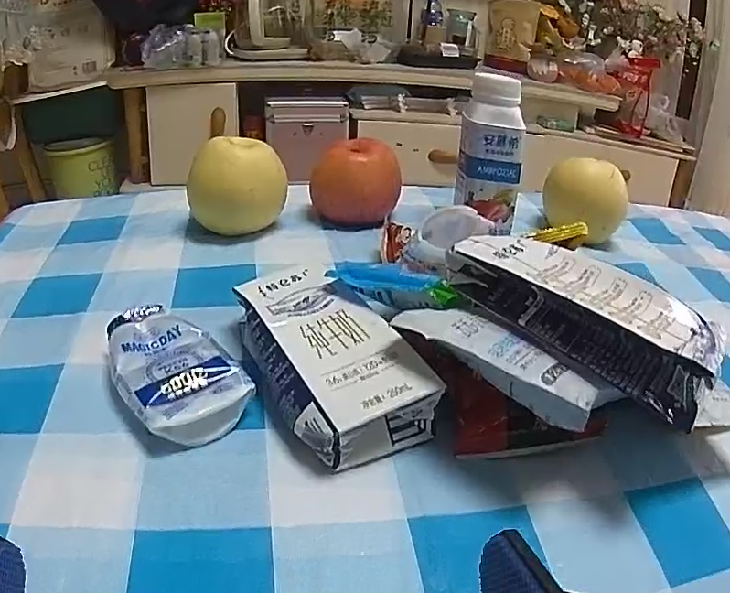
[request] how far is it the surface at (51, 385) to the surface at (359, 557)
a: 19.0cm
b: 84.4cm
c: 40.0cm
[reply] a
[request] how far is it the surface at (659, 263) to the surface at (151, 425)
a: 23.1cm
b: 46.3cm
[reply] b
[request] how far is it the surface at (309, 534) to the surface at (124, 466)
a: 4.6cm
b: 9.1cm
[reply] b
[request] I need to know if the surface at (151, 425) is closer than 50cm to the camera.
a: Yes
b: No
[reply] a
